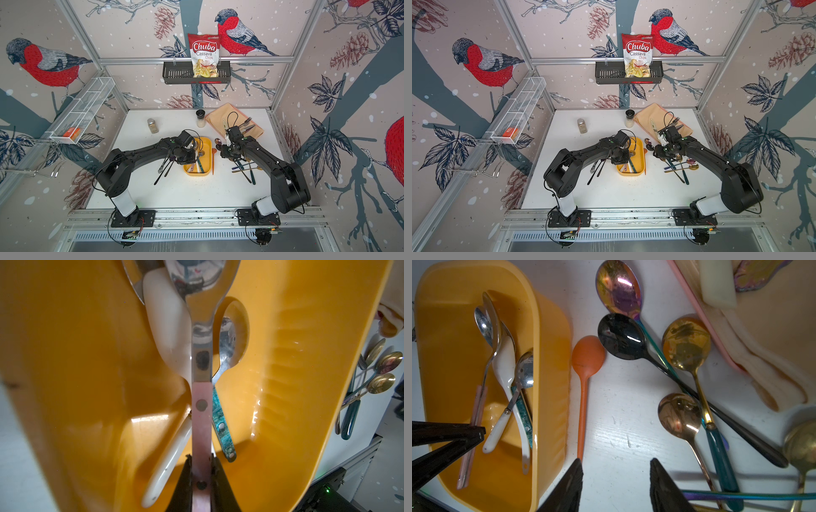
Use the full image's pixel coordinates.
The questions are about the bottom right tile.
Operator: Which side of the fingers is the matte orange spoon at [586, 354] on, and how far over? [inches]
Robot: left 1.2 inches
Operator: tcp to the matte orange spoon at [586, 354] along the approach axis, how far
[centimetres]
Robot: 9.2 centimetres
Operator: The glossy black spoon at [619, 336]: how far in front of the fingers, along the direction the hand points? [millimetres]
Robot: 77 millimetres
